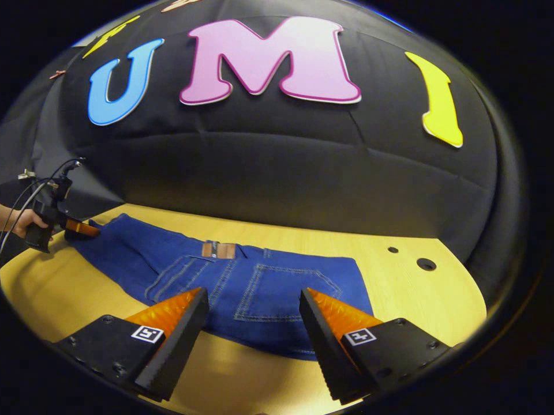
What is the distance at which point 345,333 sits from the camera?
0.074 m

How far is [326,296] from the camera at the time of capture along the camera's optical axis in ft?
0.420

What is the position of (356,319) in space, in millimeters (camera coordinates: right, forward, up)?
(53, 88, -77)

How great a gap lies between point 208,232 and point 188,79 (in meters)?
0.405

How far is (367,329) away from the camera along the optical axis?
0.069m

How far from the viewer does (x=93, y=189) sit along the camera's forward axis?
0.439 metres

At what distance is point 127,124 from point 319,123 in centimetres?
47.4

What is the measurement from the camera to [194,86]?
27.5 centimetres

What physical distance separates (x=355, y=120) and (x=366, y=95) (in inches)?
2.67

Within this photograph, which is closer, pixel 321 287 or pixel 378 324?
pixel 378 324

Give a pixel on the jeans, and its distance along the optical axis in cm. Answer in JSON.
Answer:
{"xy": [250, 285], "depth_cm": 23.2}

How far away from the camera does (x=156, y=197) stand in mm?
459

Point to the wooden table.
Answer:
(418,300)

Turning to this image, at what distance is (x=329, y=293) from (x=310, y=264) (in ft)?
0.251

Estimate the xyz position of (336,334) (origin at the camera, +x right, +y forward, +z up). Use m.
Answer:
(0.036, 0.075, -0.077)

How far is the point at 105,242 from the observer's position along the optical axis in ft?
0.852

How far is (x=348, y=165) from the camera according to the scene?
349 millimetres

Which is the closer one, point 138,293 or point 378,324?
point 378,324

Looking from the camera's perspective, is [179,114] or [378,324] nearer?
[378,324]
